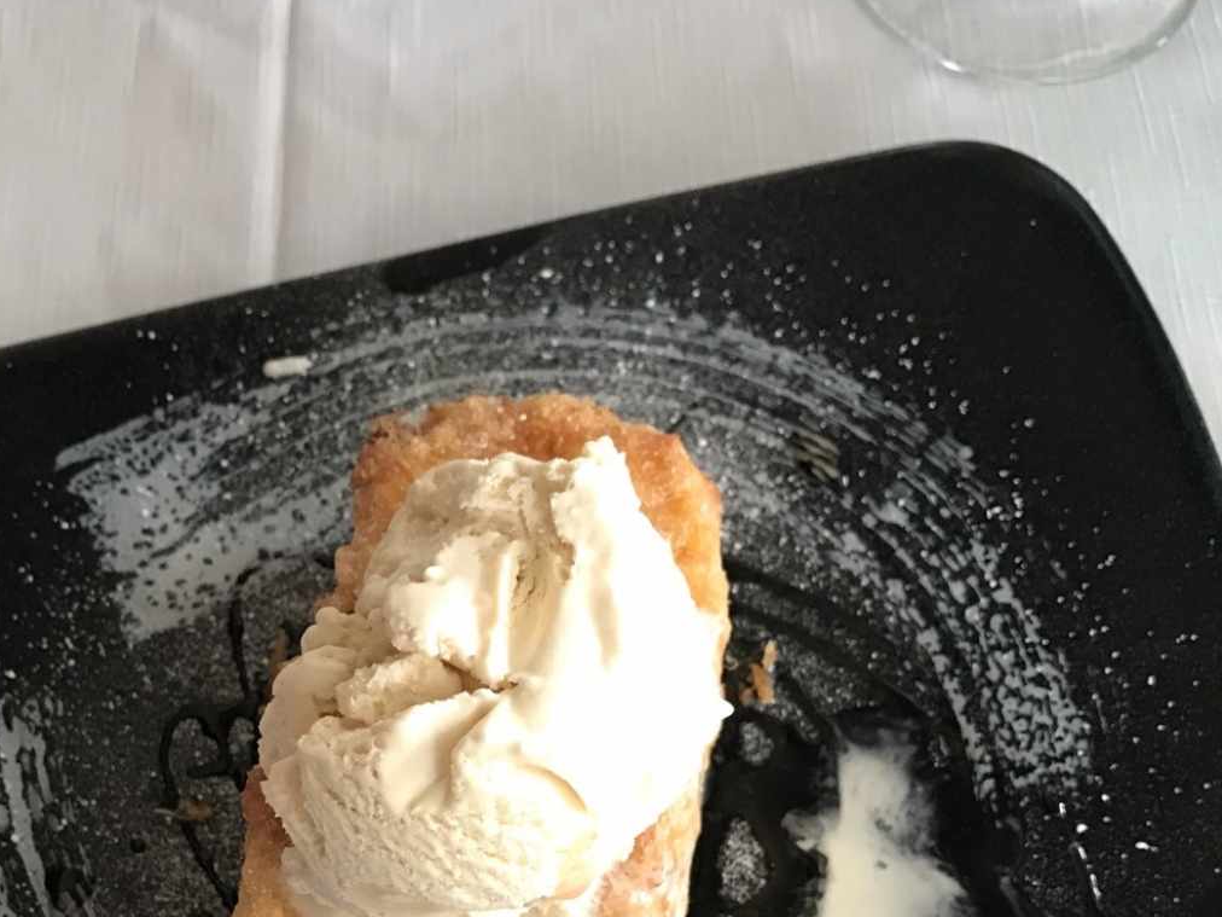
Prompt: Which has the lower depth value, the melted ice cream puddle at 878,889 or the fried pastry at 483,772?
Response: The fried pastry is closest.

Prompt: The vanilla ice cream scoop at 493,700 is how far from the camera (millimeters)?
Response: About 335 mm.

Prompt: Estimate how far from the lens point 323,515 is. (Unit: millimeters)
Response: Estimated at 425 mm.

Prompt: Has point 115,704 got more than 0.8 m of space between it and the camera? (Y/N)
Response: N

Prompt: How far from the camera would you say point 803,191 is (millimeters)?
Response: Looks like 431 mm.

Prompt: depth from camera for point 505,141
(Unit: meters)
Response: Somewhere near 0.47 m.

